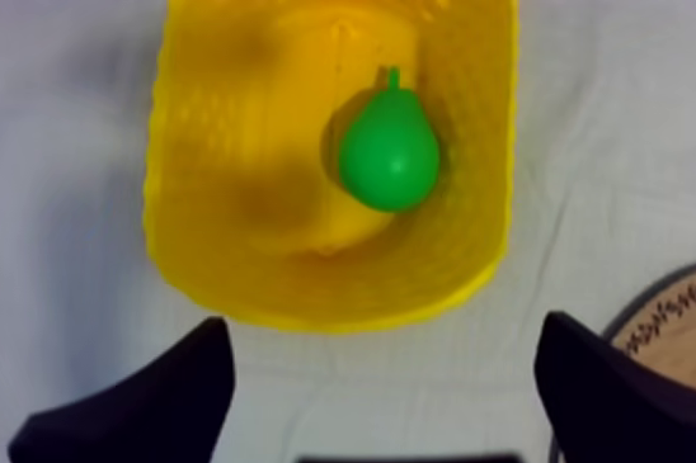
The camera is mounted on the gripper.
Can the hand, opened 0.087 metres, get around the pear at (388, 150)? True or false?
true
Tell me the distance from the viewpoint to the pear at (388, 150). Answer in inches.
11.3
